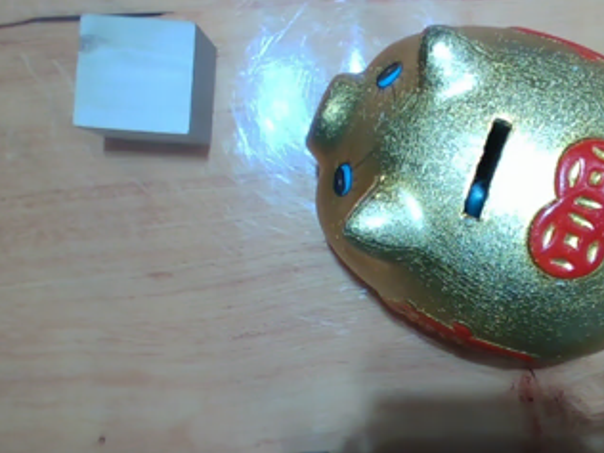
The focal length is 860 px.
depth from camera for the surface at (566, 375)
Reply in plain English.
418 mm from the camera.
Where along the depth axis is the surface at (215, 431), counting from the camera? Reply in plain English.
The depth is 430 mm.
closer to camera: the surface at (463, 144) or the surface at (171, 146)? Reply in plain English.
the surface at (463, 144)
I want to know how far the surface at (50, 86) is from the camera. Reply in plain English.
Roughly 437 mm from the viewpoint.
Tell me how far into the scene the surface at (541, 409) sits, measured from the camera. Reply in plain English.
Close to 419 mm.
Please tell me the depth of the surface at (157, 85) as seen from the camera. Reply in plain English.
Roughly 383 mm from the viewpoint.
